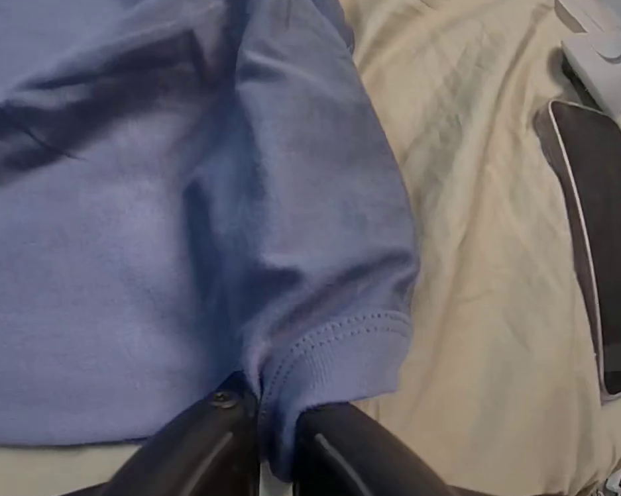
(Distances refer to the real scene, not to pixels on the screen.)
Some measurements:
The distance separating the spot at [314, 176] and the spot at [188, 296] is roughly 0.06 m.
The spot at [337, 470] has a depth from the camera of 0.07 m.
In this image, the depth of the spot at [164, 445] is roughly 0.07 m.
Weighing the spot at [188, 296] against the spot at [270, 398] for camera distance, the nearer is the spot at [270, 398].
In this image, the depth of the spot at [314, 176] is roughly 0.12 m.
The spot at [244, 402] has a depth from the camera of 0.09 m.
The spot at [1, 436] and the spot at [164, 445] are 0.08 m apart.
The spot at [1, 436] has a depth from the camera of 0.09 m.
